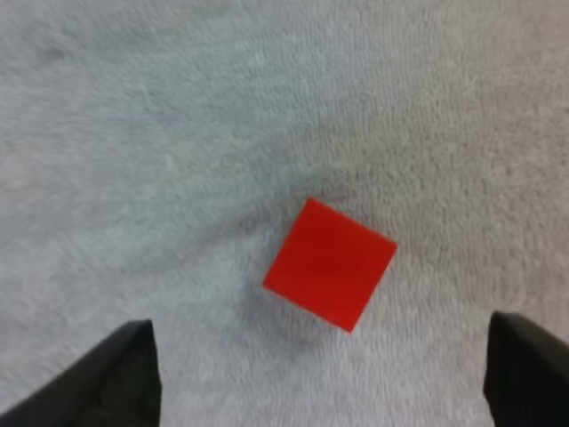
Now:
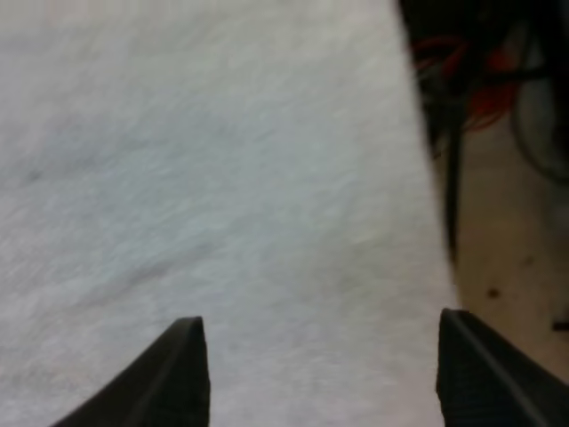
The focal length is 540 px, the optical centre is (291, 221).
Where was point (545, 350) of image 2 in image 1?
out of view
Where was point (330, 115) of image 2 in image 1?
out of view
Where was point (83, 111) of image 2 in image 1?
out of view
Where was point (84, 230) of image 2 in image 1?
[133, 151]
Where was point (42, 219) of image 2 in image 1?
[68, 124]
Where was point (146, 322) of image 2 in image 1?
[222, 305]
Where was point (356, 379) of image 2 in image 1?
out of view
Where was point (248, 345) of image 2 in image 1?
[372, 359]
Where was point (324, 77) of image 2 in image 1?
out of view
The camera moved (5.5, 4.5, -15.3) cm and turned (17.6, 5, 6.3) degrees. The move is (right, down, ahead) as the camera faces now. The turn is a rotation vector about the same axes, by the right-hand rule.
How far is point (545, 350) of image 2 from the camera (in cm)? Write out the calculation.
Same point in image 1: out of view, so can't triangulate
Depth ≈ 122.9 cm
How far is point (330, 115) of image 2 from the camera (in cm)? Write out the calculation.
Same point in image 1: out of view, so can't triangulate
Depth ≈ 41.5 cm
